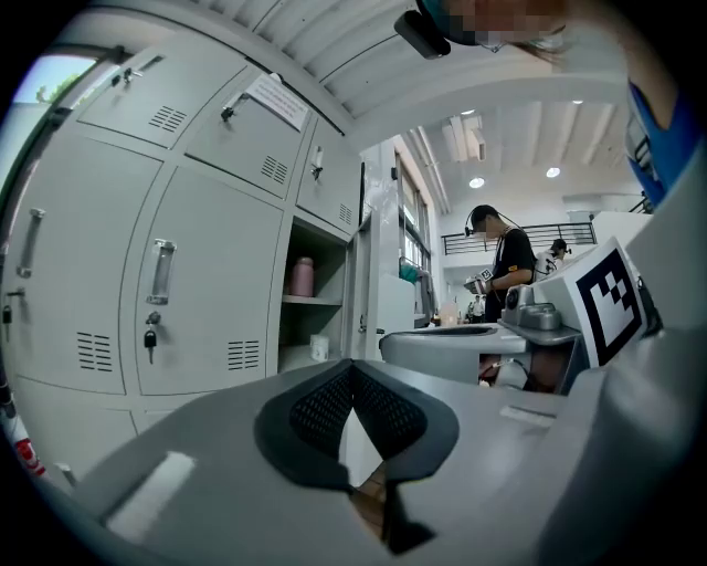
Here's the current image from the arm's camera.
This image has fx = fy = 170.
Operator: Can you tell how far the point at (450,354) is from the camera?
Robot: 0.089 m
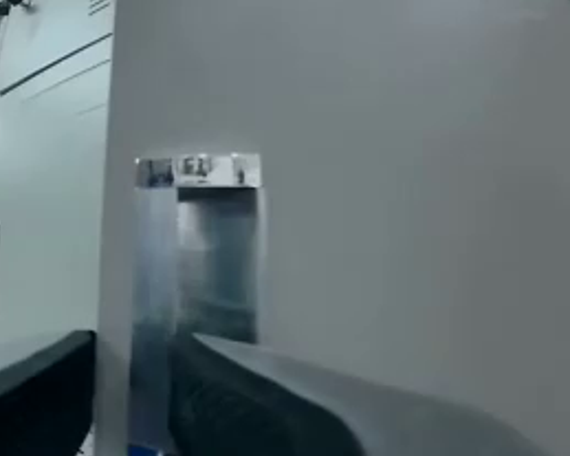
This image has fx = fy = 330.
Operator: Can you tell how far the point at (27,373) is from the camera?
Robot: 0.062 m
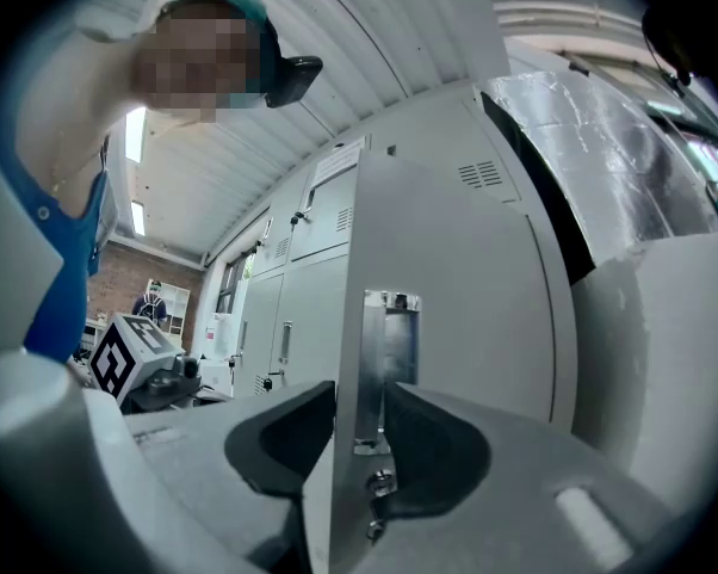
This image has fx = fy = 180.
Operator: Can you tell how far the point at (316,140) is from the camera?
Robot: 1.489 m
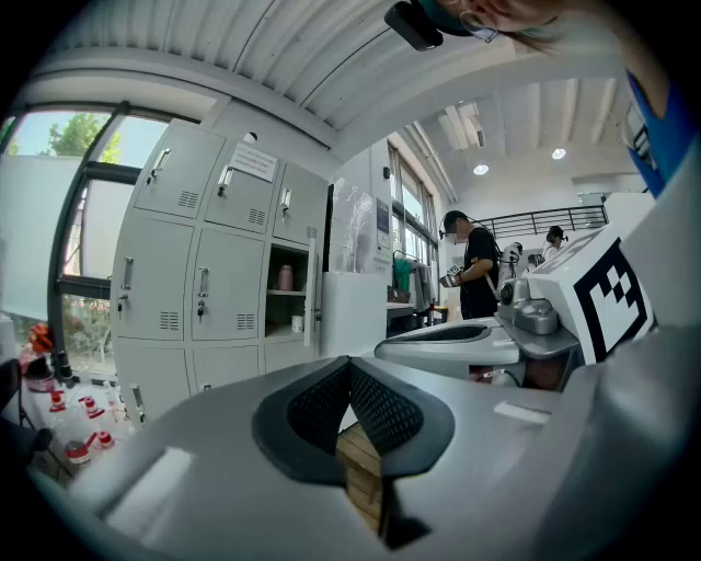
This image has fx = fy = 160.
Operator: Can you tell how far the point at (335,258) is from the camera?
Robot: 1.004 m
